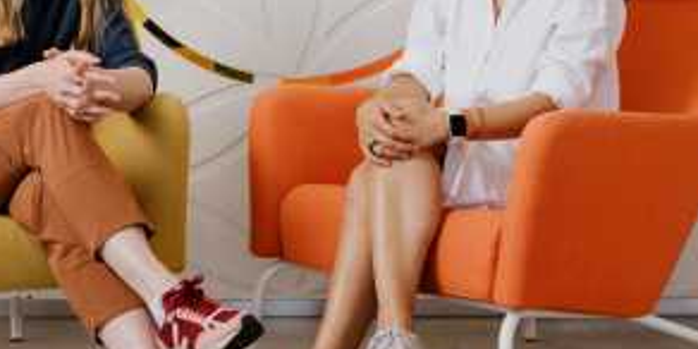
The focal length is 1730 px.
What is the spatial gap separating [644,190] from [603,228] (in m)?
0.09

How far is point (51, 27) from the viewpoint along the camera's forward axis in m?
3.04

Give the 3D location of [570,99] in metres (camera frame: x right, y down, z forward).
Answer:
(0.36, -0.12, 2.84)

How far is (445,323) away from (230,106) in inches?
25.7

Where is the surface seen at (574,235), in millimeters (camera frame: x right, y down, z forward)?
(341, 92, 2649)

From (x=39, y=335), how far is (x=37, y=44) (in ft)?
2.57

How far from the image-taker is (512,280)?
8.58 ft

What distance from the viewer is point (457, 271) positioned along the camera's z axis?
2.70 metres

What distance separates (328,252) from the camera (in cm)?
289

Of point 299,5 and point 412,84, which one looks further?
point 299,5

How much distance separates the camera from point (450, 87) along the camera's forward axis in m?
3.04

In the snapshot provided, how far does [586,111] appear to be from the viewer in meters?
2.61

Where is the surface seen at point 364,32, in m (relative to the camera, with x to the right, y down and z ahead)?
(0.03, -0.30, 3.63)

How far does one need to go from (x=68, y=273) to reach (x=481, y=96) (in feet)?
2.56

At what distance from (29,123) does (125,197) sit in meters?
0.21

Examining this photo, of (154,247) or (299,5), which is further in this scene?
(299,5)

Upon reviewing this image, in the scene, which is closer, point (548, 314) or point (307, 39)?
point (548, 314)

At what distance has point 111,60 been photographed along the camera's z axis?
300 centimetres

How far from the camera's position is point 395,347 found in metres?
2.60

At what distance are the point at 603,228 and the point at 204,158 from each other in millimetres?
1185

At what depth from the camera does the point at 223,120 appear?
3.63 meters
